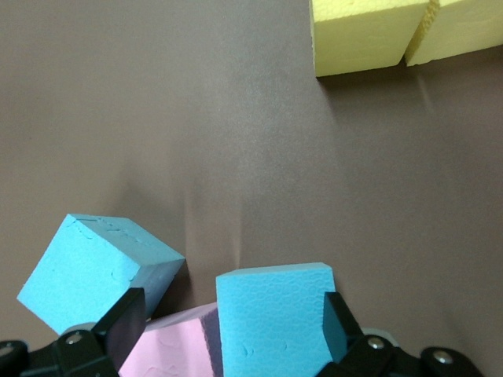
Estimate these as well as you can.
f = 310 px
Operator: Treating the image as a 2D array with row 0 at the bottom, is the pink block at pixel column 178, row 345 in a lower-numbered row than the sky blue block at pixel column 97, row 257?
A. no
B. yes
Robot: B. yes
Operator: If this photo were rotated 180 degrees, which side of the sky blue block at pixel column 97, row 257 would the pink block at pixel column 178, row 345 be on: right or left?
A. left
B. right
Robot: A. left
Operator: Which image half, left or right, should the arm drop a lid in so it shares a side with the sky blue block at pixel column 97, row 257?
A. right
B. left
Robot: B. left
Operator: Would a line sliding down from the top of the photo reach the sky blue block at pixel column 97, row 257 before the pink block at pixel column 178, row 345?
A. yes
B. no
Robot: A. yes
